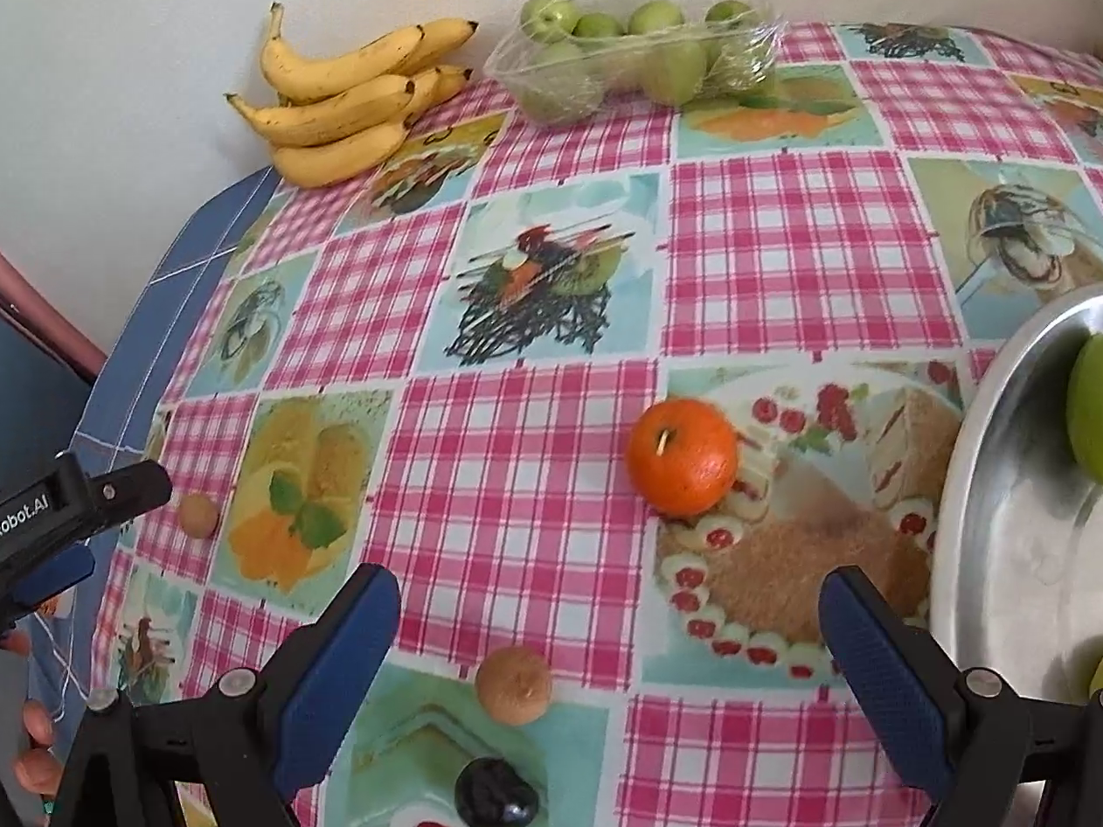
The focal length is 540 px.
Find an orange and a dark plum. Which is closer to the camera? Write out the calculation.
Orange: pixel (681, 455), depth ≈ 15.7 cm
Dark plum: pixel (495, 795), depth ≈ 13.1 cm
Compare the depths: 13.1 < 15.7
Closer: dark plum
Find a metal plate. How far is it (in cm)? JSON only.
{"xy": [1046, 608], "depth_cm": 12.2}
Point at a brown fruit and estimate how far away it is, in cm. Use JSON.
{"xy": [199, 513], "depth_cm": 23.4}
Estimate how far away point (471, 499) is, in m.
0.204
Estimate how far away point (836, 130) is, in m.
0.238
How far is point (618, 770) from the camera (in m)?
0.143
